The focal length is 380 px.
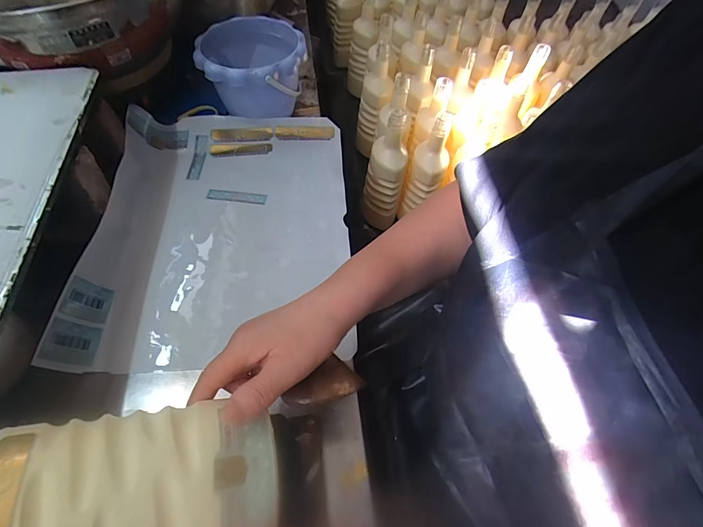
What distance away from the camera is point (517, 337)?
9.45 inches

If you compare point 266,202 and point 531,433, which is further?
point 266,202

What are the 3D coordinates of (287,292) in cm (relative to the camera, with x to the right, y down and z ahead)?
(-7.6, 3.5, 45.1)

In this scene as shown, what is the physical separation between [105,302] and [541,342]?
0.443 m

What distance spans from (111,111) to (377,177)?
1.380 feet

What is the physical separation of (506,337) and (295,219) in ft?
1.107

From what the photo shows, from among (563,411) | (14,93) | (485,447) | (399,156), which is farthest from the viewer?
(399,156)

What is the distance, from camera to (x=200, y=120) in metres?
0.573

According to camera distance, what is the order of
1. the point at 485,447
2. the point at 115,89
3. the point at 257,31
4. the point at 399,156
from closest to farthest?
the point at 485,447 → the point at 115,89 → the point at 257,31 → the point at 399,156

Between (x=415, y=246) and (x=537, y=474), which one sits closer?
(x=537, y=474)

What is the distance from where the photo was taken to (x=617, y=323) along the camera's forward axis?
0.206 metres

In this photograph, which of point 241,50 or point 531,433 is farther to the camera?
point 241,50

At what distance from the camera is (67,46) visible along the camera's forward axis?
0.437 meters

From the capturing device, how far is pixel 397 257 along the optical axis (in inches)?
12.67

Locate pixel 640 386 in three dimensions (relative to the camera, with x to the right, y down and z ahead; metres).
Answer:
(0.150, 0.064, 0.197)

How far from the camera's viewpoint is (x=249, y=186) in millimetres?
536

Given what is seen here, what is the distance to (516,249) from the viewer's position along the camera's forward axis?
0.263 m

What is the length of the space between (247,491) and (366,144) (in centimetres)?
81.6

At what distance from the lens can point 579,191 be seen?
23.6cm

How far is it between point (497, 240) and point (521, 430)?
5.16 inches

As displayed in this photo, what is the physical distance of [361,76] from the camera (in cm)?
104.1

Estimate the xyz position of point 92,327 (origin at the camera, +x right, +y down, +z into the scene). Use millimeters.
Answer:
(-282, 69, 412)

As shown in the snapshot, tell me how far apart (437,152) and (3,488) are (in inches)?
26.05
